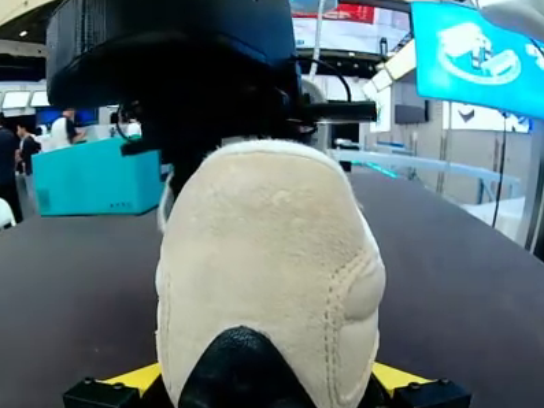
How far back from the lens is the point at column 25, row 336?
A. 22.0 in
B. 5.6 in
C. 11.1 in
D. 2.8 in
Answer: B. 5.6 in
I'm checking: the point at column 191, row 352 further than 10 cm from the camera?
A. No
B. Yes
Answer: A. No
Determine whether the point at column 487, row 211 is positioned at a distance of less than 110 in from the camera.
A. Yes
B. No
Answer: A. Yes
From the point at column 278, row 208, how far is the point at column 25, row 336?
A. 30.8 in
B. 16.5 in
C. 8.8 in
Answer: C. 8.8 in
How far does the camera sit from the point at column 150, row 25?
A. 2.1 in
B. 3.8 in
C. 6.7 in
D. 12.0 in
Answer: A. 2.1 in
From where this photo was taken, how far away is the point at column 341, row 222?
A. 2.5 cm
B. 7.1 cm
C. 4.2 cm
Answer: B. 7.1 cm
